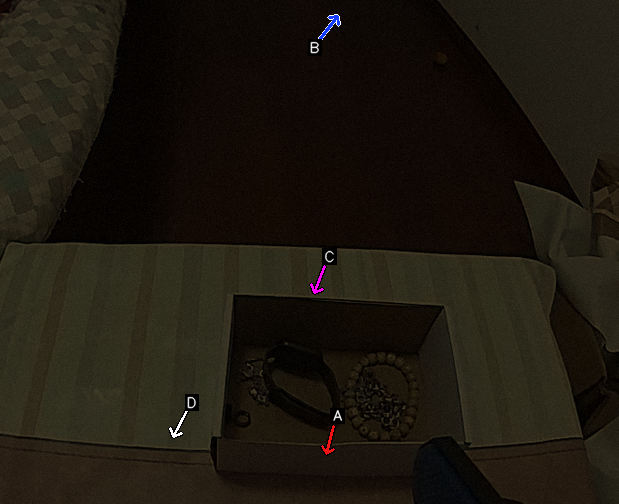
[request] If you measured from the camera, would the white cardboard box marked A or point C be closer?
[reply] the white cardboard box marked A
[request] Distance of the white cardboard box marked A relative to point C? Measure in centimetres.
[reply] 18.8cm
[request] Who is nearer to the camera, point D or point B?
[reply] point D
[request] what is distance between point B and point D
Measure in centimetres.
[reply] 190.1cm
